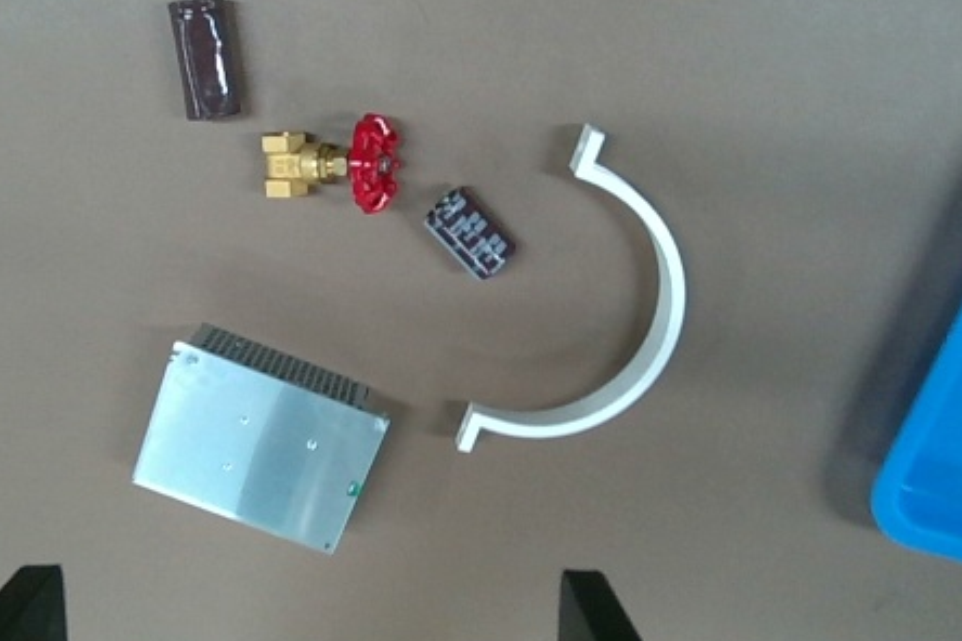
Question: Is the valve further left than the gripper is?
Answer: Yep.

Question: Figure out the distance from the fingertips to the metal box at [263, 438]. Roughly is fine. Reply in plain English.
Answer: The gap from the gripper tips to the metal box at [263, 438] is around 0.33 meters.

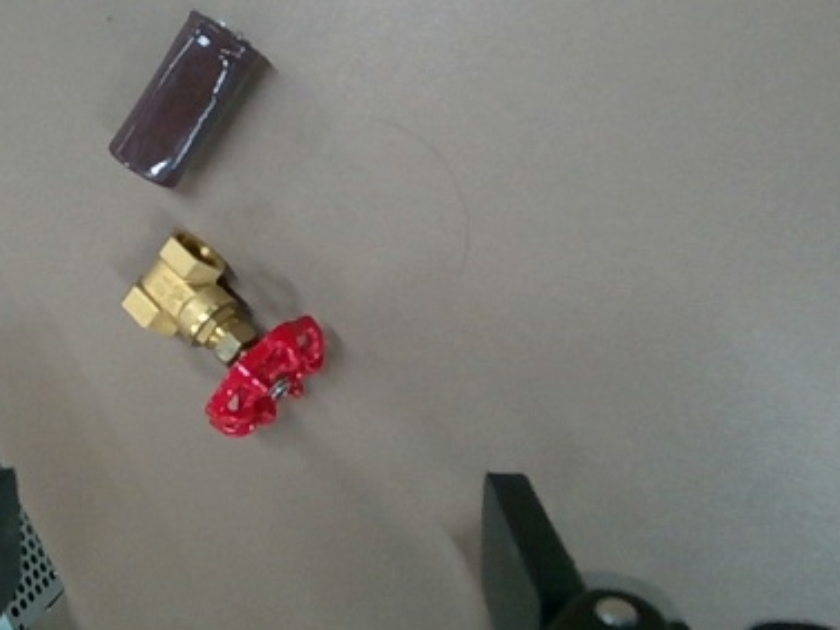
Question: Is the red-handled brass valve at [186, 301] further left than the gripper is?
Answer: Yep.

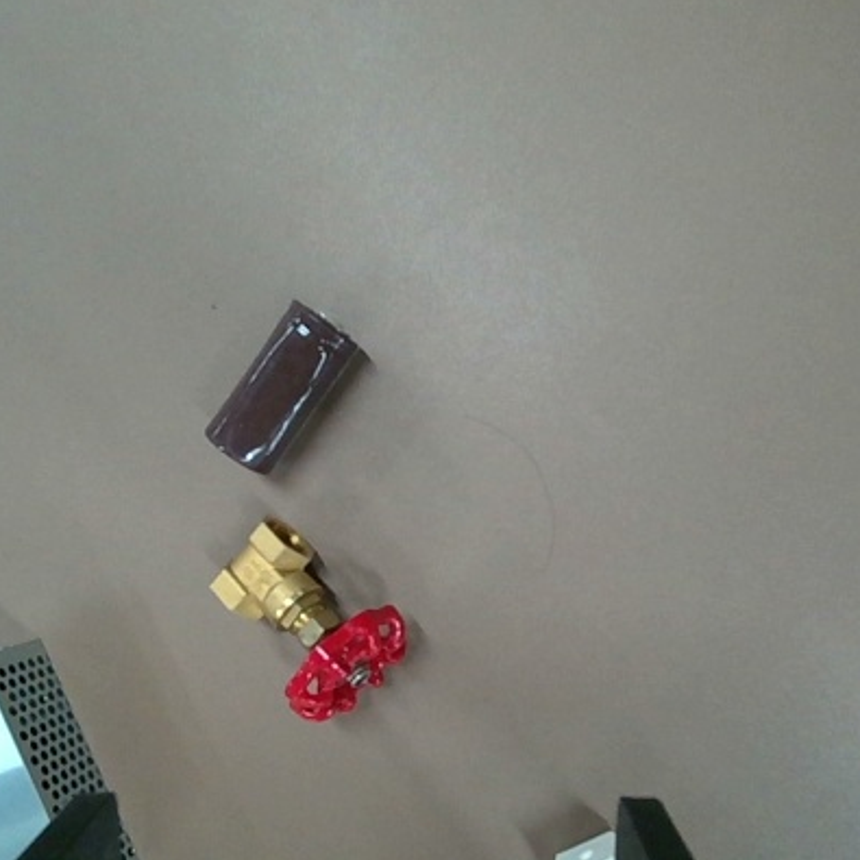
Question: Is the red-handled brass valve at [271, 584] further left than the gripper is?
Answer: Yep.

